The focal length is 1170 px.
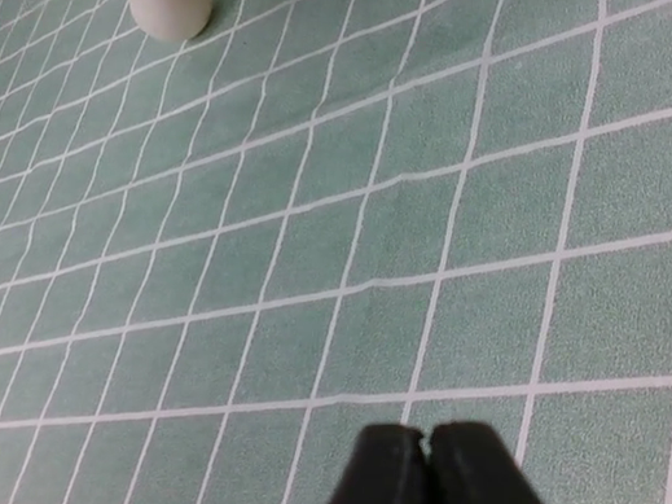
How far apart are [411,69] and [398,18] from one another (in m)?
0.04

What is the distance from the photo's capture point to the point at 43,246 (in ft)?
2.29

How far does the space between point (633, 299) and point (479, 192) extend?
0.09 metres

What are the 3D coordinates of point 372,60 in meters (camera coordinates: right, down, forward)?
(0.015, -0.080, 0.487)

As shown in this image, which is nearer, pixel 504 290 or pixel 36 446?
pixel 504 290

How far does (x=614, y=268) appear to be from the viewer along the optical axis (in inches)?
12.85

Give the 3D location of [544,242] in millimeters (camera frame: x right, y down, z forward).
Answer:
(63, -3, 354)

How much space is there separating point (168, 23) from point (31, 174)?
18.6 centimetres

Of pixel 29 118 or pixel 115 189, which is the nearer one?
pixel 115 189

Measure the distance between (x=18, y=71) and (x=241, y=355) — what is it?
1.659 ft

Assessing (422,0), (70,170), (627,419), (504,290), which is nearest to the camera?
(627,419)

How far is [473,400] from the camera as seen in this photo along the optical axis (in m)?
0.35

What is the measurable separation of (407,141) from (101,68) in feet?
1.20

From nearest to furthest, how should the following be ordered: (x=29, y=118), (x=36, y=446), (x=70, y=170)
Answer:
1. (x=36, y=446)
2. (x=70, y=170)
3. (x=29, y=118)

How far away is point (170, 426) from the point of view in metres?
0.49

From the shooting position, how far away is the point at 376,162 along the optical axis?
449 millimetres

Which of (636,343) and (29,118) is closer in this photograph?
(636,343)

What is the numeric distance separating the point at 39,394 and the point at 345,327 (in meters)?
0.25

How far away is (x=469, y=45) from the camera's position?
0.43 m

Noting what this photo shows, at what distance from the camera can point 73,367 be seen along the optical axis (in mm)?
589

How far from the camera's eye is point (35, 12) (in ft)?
3.05

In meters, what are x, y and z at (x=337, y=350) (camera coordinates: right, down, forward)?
(0.001, 0.035, 0.416)

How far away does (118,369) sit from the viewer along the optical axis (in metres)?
0.55
